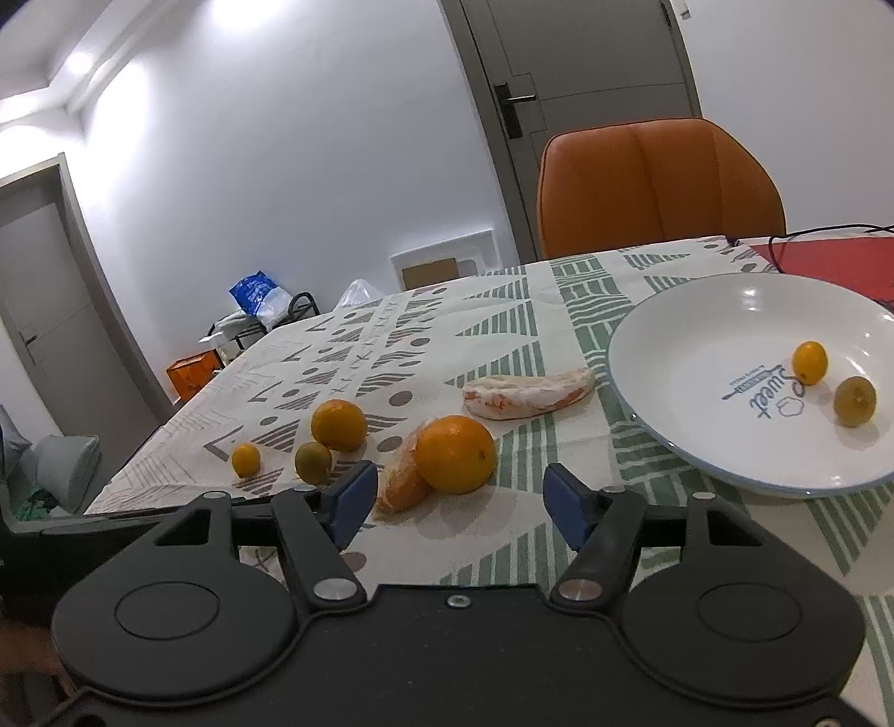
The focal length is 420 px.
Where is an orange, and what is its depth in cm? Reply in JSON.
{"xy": [454, 453], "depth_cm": 20.4}
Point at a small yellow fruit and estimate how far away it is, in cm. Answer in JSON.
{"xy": [808, 359], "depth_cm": 18.0}
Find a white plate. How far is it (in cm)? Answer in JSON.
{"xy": [699, 359], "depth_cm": 24.0}
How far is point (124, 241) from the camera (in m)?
1.940
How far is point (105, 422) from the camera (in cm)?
190.1
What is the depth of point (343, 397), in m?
0.332
